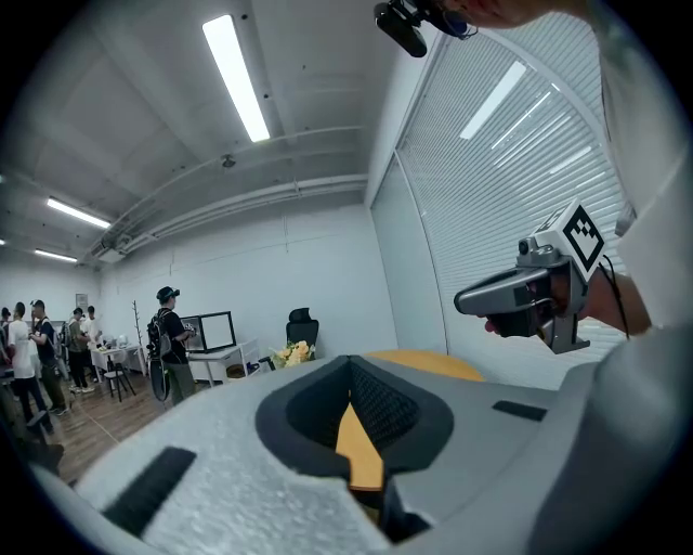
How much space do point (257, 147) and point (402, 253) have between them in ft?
8.662

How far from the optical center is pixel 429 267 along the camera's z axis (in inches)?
45.52

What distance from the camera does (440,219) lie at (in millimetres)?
951

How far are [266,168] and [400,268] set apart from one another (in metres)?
2.699

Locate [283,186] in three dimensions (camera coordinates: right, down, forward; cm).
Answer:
(-84.8, -118.6, 194.2)

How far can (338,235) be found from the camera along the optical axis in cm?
249.8

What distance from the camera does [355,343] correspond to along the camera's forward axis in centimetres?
229.3

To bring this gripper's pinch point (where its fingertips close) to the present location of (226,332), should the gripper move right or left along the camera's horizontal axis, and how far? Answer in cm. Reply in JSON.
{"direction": "left", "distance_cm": 152.9}

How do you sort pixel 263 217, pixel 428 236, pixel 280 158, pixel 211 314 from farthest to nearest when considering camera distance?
pixel 263 217
pixel 280 158
pixel 211 314
pixel 428 236

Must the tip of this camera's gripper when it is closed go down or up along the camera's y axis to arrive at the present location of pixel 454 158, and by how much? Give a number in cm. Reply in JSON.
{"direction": "up", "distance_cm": 70.4}

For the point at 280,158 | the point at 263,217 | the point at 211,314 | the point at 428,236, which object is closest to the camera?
the point at 428,236

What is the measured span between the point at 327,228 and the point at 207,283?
226.1 centimetres

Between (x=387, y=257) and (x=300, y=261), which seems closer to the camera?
(x=387, y=257)

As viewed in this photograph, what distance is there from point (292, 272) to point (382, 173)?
179.6 centimetres

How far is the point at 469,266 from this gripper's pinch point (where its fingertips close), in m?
0.952

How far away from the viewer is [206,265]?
2.320m

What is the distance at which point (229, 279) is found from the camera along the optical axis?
2326mm

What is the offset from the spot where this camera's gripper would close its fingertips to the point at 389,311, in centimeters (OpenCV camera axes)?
(62.1, 47.8, 223.3)

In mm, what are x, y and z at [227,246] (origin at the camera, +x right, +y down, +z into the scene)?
(-2011, -495, 2390)

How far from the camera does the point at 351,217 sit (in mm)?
2553

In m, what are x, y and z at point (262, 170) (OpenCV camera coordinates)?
(-1.447, -1.810, 2.344)

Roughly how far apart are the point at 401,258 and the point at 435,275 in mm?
616

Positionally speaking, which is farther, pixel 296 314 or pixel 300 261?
pixel 300 261

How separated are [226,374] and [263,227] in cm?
222.4

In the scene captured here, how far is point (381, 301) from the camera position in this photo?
7.749 feet

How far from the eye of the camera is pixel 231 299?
7.510 feet

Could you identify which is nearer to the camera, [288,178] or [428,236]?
[428,236]
